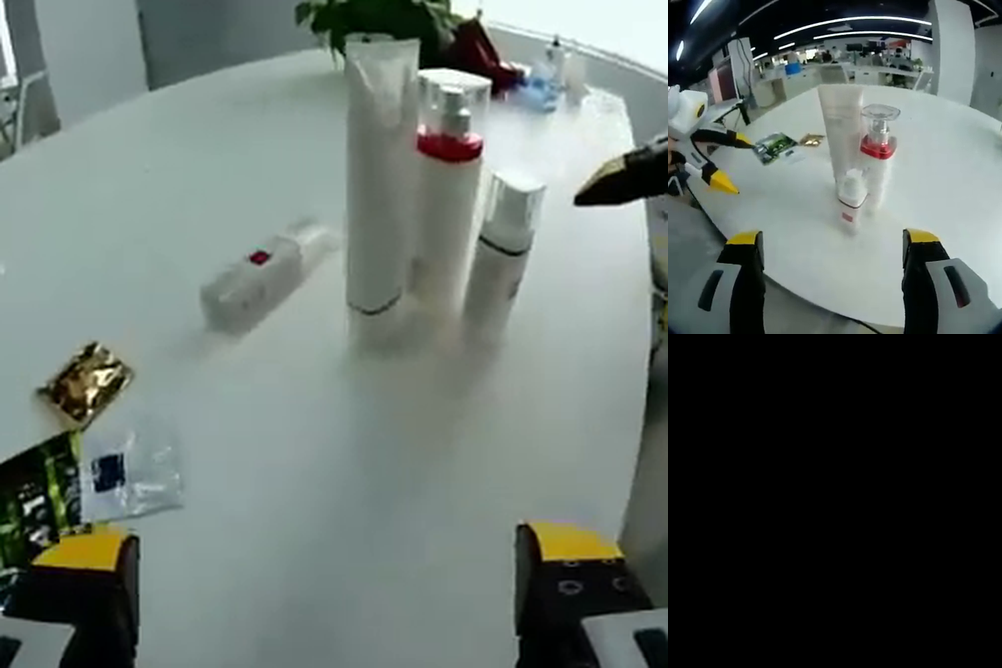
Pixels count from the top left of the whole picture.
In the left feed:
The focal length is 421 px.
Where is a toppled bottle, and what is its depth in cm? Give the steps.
Location: (261, 277)
Opposite edges: (249, 253), (285, 297)
Apparent span = sqrt((285 - 249)^2 + (297 - 253)^2) = 57 px
Physical span: about 4.3 cm
Depth = focal length * physical span / apparent span = 421 * 4.3 / 57 = 31.8 cm
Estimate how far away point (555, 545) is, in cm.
8.3
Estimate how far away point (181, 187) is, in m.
0.47
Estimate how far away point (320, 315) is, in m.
0.30
